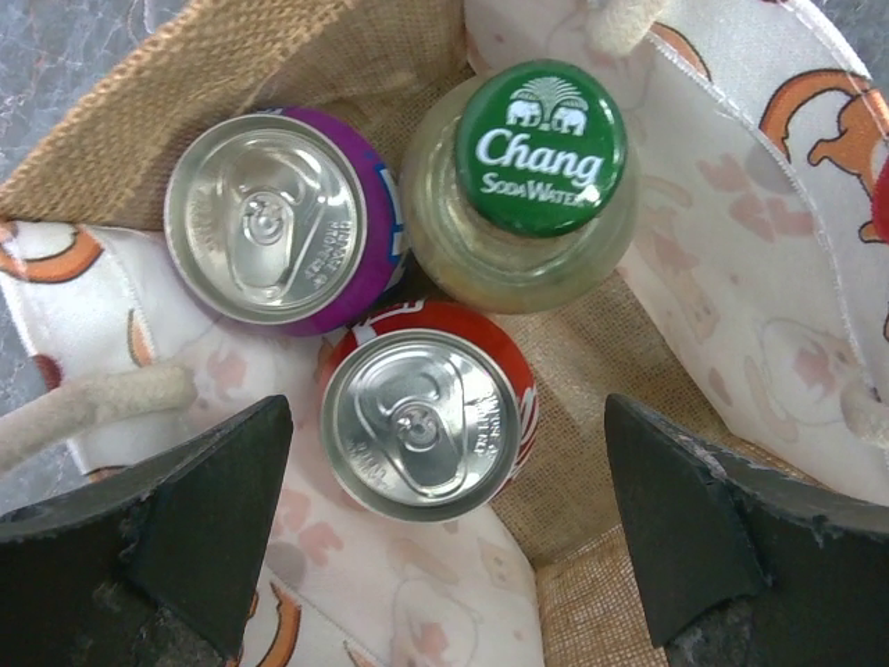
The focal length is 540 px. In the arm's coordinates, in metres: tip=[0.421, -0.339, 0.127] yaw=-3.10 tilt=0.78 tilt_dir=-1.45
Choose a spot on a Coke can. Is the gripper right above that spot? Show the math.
Coke can: pixel (431, 410)
Spot straight below the gripper: (444, 402)
Offset right in the picture ~ -0.003 m
Offset up in the picture ~ -0.001 m
Picture right, in the arm's axes = (cos(yaw), sin(yaw)) = (cos(-3.10), sin(-3.10)) = (-0.999, -0.042)
Picture up, in the arm's axes = (-sin(yaw), cos(yaw)) = (0.042, -0.999)
Move = offset right * picture right + offset up * picture up = -0.003 * (-0.999, -0.042) + (-0.001) * (0.042, -0.999) = (0.003, 0.001) m
Target = tip + move = (0.421, -0.339) + (0.003, 0.001) = (0.424, -0.338) m
Length of the move = sqrt(0.003**2 + 0.001**2) = 0.003 m
Lined up (within 0.02 m)? 0.003 < 0.02, so yes
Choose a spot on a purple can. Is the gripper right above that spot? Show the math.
Purple can: pixel (282, 218)
Spot straight below the gripper: (444, 402)
Offset right in the picture ~ -0.040 m
Offset up in the picture ~ 0.050 m
Picture right, in the arm's axes = (cos(yaw), sin(yaw)) = (cos(-3.10), sin(-3.10)) = (-0.999, -0.042)
Picture up, in the arm's axes = (-sin(yaw), cos(yaw)) = (0.042, -0.999)
Move = offset right * picture right + offset up * picture up = -0.040 * (-0.999, -0.042) + 0.050 * (0.042, -0.999) = (0.042, -0.048) m
Target = tip + move = (0.421, -0.339) + (0.042, -0.048) = (0.463, -0.387) m
Length of the move = sqrt(0.042**2 + (-0.048)**2) = 0.064 m
Lined up (within 0.02 m)? 0.064 >= 0.02, so no
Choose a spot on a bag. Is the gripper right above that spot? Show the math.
Bag: pixel (745, 330)
Spot straight below the gripper: (444, 402)
Offset right in the picture ~ 0.095 m
Offset up in the picture ~ 0.017 m
Picture right, in the arm's axes = (cos(yaw), sin(yaw)) = (cos(-3.10), sin(-3.10)) = (-0.999, -0.042)
Picture up, in the arm's axes = (-sin(yaw), cos(yaw)) = (0.042, -0.999)
Move = offset right * picture right + offset up * picture up = 0.095 * (-0.999, -0.042) + 0.017 * (0.042, -0.999) = (-0.094, -0.021) m
Target = tip + move = (0.421, -0.339) + (-0.094, -0.021) = (0.327, -0.360) m
Length of the move = sqrt((-0.094)**2 + (-0.021)**2) = 0.096 m
Lined up (within 0.02 m)? 0.096 >= 0.02, so no
